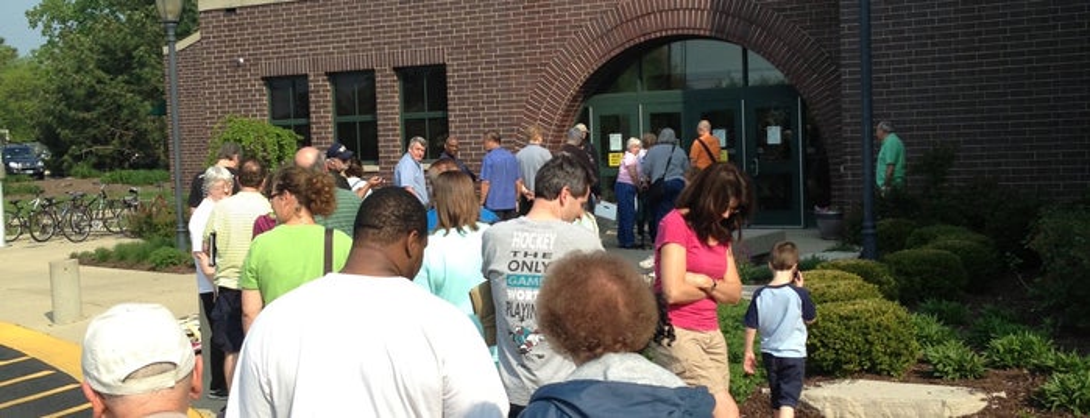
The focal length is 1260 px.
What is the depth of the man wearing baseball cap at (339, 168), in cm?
1038.3
